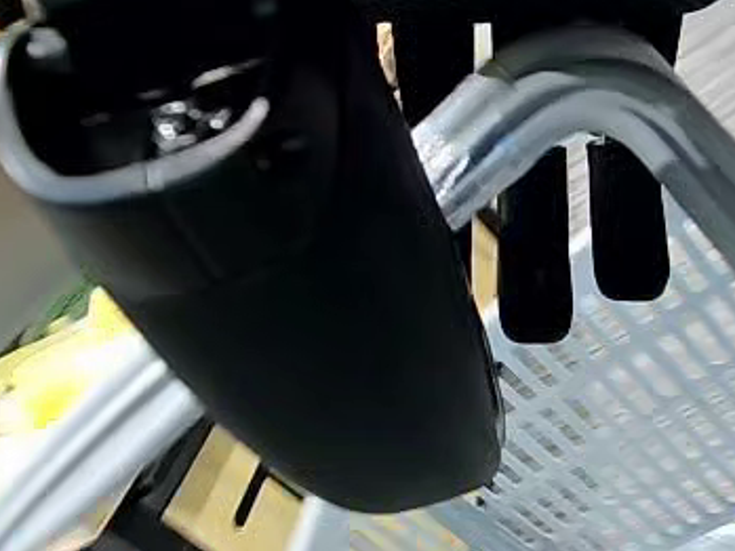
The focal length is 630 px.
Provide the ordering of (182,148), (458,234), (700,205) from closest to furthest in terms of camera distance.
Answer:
(182,148) → (700,205) → (458,234)

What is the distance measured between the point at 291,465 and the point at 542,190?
83 millimetres

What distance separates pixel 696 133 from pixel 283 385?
61 millimetres

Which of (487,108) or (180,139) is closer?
(180,139)

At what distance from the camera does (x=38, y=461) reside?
0.487 ft

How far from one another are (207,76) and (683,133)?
0.060 meters

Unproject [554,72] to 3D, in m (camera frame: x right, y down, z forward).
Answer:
(0.024, -0.027, 0.078)

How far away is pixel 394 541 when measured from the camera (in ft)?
1.141

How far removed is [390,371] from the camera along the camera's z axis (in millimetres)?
69

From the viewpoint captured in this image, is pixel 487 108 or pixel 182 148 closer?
pixel 182 148

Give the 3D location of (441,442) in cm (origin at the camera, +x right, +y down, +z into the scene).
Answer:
(0.9, 2.0, 7.9)

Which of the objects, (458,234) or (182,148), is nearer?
(182,148)

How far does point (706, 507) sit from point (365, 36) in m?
0.356

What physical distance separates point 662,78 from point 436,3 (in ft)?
0.106

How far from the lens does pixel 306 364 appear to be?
0.216 feet

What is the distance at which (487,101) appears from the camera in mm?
82

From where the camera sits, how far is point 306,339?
63 mm

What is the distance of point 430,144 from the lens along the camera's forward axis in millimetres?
88

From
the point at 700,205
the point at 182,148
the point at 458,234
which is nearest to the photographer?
the point at 182,148

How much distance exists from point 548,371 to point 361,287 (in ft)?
0.969

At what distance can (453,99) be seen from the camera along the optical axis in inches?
3.45

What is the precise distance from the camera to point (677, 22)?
0.079 meters

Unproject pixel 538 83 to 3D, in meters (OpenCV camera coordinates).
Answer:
(0.022, -0.025, 0.079)
